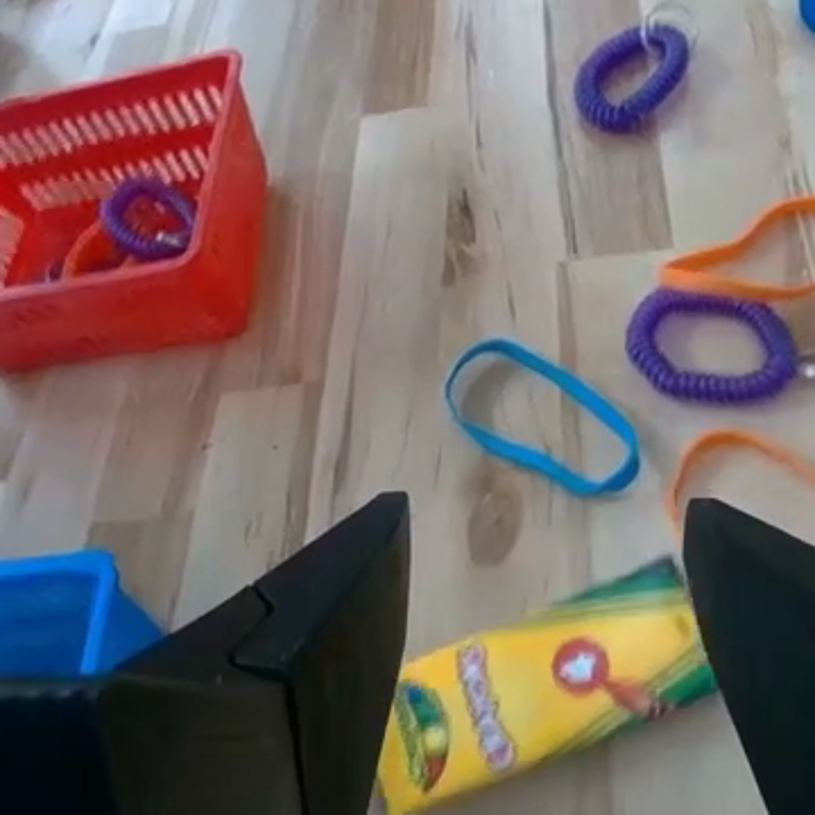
Input: Before approaching the red basket @ column 19, row 161, how far must I move horizontally and vertically to be lined up in cm? Positive means left and down.
Output: [+22.4, -5.0]
Input: To reach the yellow crayon-style packet @ column 562, row 678, how far do I go left or right, up or down, forward or back in cm? Use signs: + is left and down and forward.
Output: [-1.2, +7.9, +6.4]
Input: How far ahead along the tool axis is the purple coil @ column 730, row 388 from the TCP in cm?
Output: 12.5
Input: Which way to the purple coil @ column 730, row 388 from the tool tip, left or right?
Output: right
Input: how much further forward from the gripper tips to the red basket @ column 19, row 161
In cm, please.
Output: 25.7
